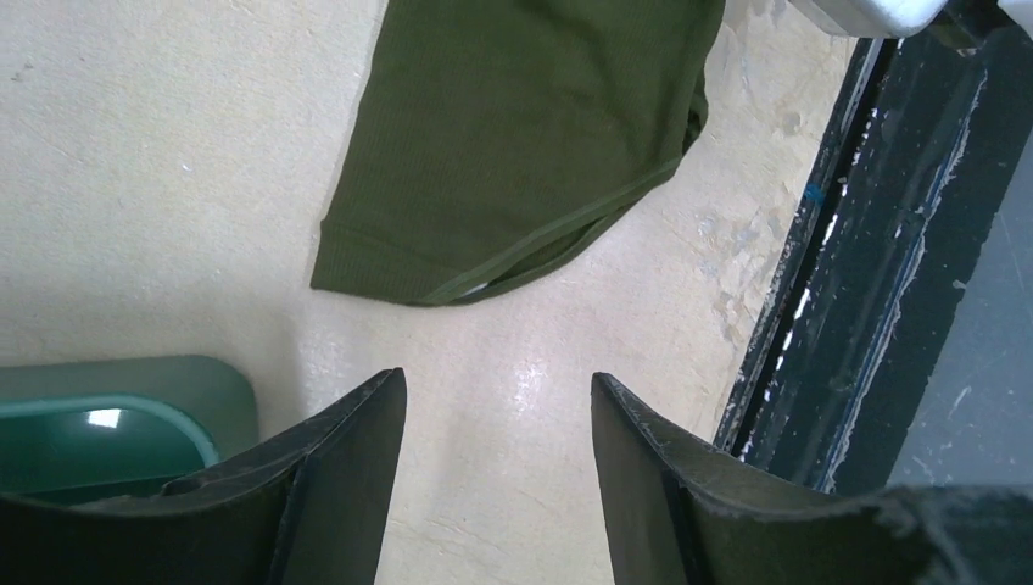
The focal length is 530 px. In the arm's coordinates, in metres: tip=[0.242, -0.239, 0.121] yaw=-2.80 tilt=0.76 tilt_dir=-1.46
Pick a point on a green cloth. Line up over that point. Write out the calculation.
Green cloth: pixel (532, 106)
Going straight down, the gripper lands at: (458, 320)
Offset right in the picture ≈ 0.034 m
Offset up in the picture ≈ 0.102 m
Picture right, in the arm's axes = (cos(yaw), sin(yaw)) = (cos(-2.80), sin(-2.80)) = (-0.942, -0.335)
Picture up, in the arm's axes = (-sin(yaw), cos(yaw)) = (0.335, -0.942)
Move = offset right * picture right + offset up * picture up = 0.034 * (-0.942, -0.335) + 0.102 * (0.335, -0.942) = (0.002, -0.107) m
New position = tip + move = (0.242, -0.239) + (0.002, -0.107) = (0.244, -0.346) m
Distance to move = sqrt(0.002^2 + (-0.107)^2) = 0.107 m
Already lined up (within 0.02 m)? 0.107 >= 0.02, so no
